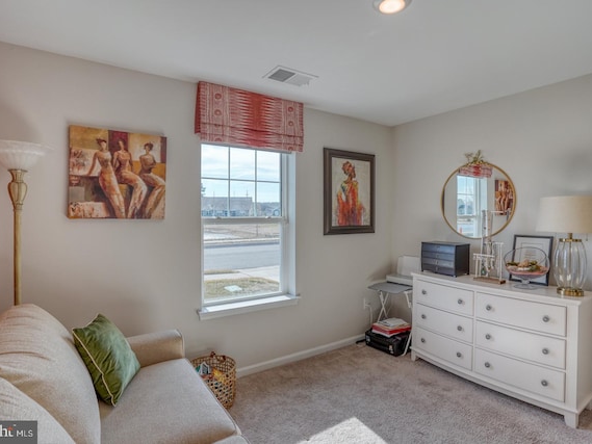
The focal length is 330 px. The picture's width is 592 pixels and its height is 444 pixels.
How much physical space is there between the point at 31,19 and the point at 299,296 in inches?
105

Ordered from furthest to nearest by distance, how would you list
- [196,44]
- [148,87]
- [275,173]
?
[275,173], [148,87], [196,44]

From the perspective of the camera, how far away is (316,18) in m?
1.75

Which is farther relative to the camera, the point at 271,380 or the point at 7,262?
the point at 271,380

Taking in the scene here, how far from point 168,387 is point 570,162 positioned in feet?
10.4

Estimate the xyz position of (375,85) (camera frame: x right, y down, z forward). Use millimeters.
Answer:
(636, -1095, 2671)

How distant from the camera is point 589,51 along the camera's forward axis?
2096mm

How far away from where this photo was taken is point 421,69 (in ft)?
7.75

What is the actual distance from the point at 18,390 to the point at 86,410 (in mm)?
329

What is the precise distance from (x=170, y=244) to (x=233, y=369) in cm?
105

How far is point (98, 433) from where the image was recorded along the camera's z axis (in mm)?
1234

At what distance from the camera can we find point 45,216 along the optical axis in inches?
83.9

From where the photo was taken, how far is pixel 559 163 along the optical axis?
259 cm

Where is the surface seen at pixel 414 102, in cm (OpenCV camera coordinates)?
(110, -111, 307)

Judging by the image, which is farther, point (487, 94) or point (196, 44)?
point (487, 94)

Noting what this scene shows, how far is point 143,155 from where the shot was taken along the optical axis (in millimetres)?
2402

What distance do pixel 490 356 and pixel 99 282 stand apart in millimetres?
2932

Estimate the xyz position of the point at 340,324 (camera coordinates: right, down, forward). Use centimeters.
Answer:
(47, 108, 350)

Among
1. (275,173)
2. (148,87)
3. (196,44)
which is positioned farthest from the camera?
(275,173)

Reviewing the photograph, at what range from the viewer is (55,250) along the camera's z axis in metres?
2.16

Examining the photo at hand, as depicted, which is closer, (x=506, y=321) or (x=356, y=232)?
(x=506, y=321)

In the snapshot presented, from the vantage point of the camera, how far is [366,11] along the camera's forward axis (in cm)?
169

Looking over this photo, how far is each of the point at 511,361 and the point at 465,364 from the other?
1.22 feet
